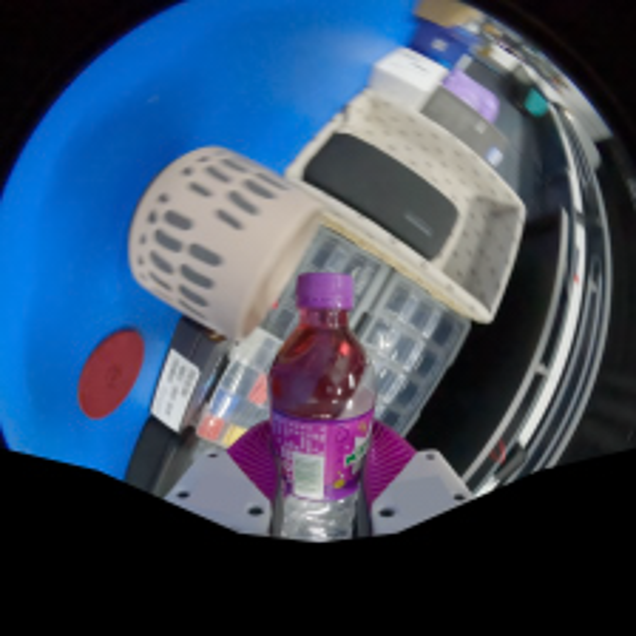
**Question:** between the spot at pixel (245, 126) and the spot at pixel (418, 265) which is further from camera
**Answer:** The spot at pixel (418, 265).

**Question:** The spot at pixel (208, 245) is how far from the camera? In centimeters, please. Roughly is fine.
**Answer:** 9 centimeters.

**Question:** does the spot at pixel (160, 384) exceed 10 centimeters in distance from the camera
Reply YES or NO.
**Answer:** YES.

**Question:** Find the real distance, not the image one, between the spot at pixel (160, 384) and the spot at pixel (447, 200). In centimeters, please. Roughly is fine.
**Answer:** 44 centimeters.

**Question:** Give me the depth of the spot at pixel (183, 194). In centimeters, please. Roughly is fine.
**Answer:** 9 centimeters.

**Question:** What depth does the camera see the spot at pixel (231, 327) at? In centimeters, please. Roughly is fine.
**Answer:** 11 centimeters.

